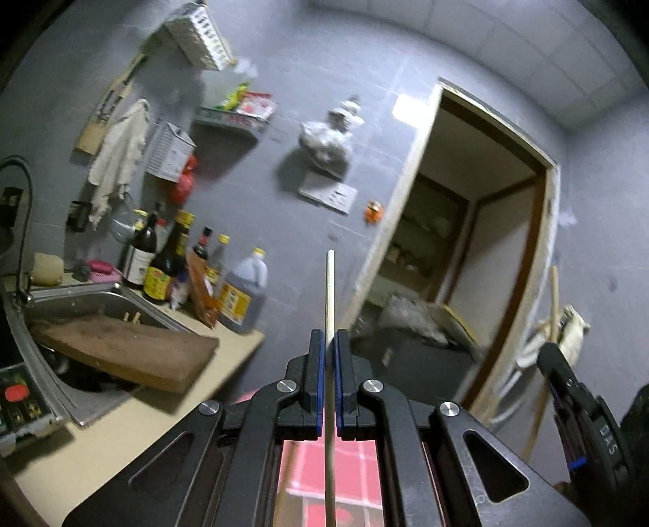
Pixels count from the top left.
Which is farther out, the wooden cutting board @ (122, 353) or the surface at (204, 216)?
Answer:
the surface at (204, 216)
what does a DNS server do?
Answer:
It translates domain names into IP addresses.
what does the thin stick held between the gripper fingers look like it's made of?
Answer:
It looks like it's made of light-colored wood.
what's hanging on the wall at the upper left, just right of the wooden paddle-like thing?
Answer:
It's a whitish cloth or towel.
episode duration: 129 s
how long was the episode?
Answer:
129 seconds.
What's the camera's distance to the open doorway @ (467, 264) (cm)?
Answer:
178.3 centimeters
Tell me the distance from the camera to the surface at (423, 202). Answer in cm.
Answer:
207.8 centimeters
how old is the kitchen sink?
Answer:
Can't tell from the photo.
